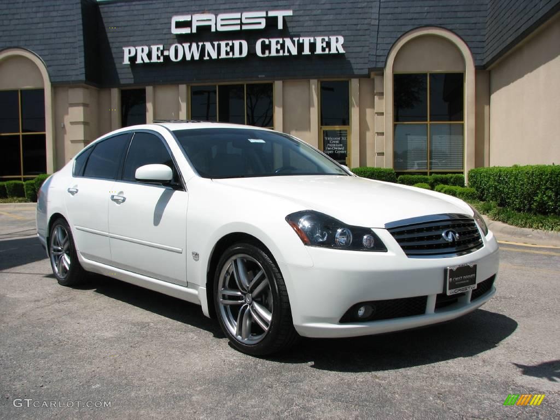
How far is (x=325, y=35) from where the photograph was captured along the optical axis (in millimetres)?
17297

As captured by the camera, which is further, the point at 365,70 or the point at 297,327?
the point at 365,70

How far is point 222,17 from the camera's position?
691 inches

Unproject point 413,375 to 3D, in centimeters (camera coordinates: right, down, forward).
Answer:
(80, 99, 315)

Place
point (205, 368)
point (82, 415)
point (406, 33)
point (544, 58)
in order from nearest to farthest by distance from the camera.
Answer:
point (82, 415), point (205, 368), point (544, 58), point (406, 33)

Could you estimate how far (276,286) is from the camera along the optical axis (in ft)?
10.7

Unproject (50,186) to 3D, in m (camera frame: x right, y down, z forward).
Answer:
(-2.56, -0.27, 5.86)

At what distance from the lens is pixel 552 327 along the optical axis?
4082 millimetres

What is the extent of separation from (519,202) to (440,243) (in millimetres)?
7532

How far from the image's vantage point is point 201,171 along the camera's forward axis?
4152 millimetres

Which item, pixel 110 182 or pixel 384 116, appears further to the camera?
pixel 384 116

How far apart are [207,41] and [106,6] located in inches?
165

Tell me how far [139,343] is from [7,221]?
34.4 feet

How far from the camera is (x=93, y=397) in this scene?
2.93 meters

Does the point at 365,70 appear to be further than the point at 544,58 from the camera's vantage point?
Yes

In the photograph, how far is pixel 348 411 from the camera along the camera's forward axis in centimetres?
271

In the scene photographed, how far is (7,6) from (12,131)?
440cm

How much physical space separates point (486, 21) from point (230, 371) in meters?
16.1

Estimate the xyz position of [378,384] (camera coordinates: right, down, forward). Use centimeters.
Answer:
(57, 101, 304)

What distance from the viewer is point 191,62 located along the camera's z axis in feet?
59.4

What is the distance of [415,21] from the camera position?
54.6 feet

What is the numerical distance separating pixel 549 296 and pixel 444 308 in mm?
2227

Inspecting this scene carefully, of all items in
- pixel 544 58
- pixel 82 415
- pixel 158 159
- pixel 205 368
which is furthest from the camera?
pixel 544 58
